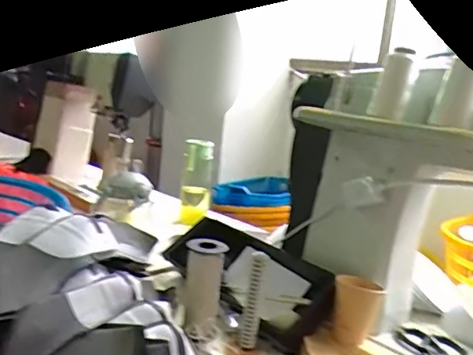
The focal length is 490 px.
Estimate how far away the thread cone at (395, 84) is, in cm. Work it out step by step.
Edges: (408, 48), (382, 118)
Actual span ≈ 10.7 cm
Apparent span = √((408 − 382)² + (118 − 48)²) = 75 px
Depth = focal length × actual span ÷ apparent span = 490 × 10.7 ÷ 75 = 69.9 cm
